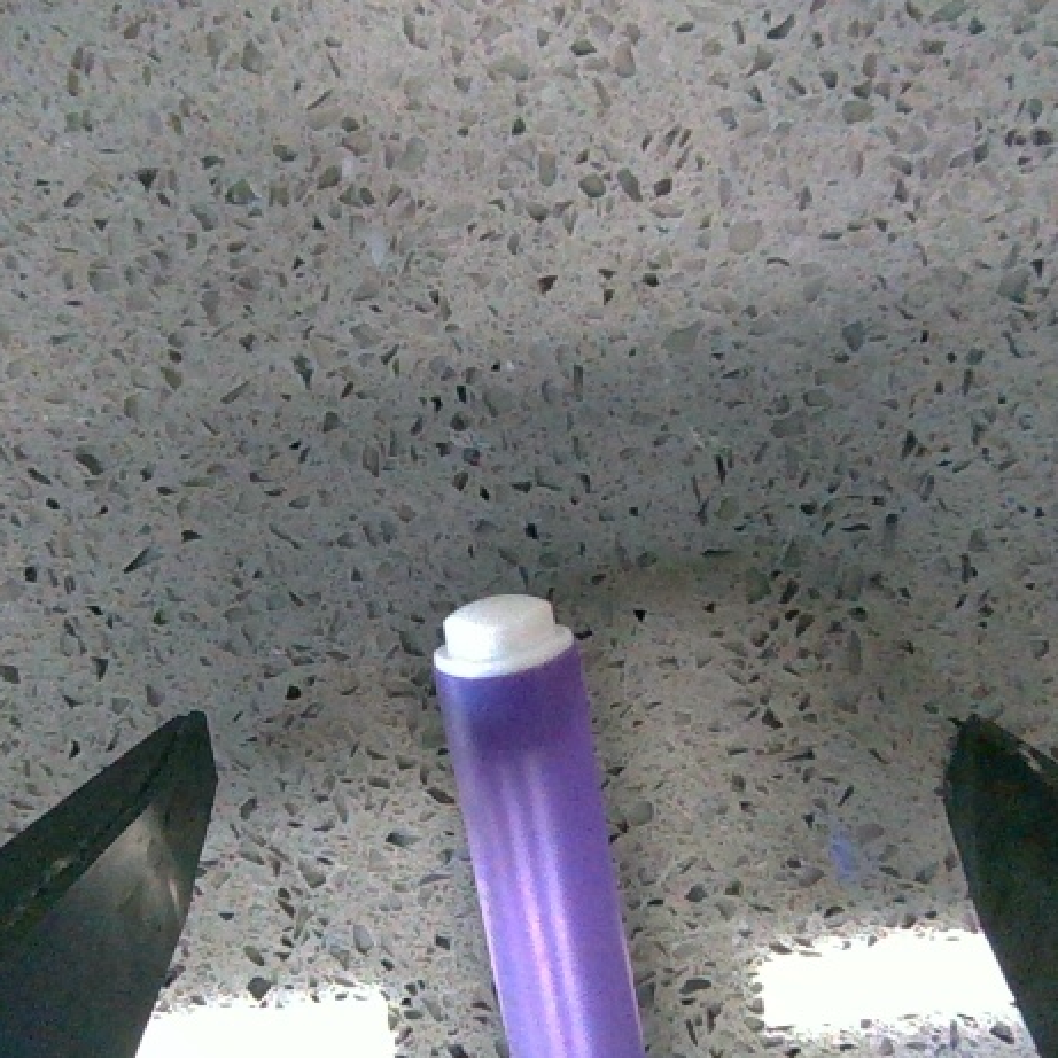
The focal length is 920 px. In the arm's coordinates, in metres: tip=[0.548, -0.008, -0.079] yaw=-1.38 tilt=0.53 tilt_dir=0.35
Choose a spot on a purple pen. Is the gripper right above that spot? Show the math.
Purple pen: pixel (508, 673)
Going straight down, the gripper lands at: (570, 755)
Offset right in the image: about -0.007 m
Offset up in the image: about 0.010 m
Image right, in the arm's axes = (cos(yaw), sin(yaw)) = (cos(-1.38), sin(-1.38)) = (0.190, -0.982)
Image up, in the arm's axes = (-sin(yaw), cos(yaw)) = (0.982, 0.190)
Move = offset right * image right + offset up * image up = -0.007 * (0.190, -0.982) + 0.010 * (0.982, 0.190) = (0.008, 0.009) m
Target = tip + move = (0.548, -0.008) + (0.008, 0.009) = (0.556, 0.001) m
Distance to move = sqrt(0.008^2 + 0.009^2) = 0.012 m
Lined up (within 0.02 m)? 0.012 < 0.02, so yes
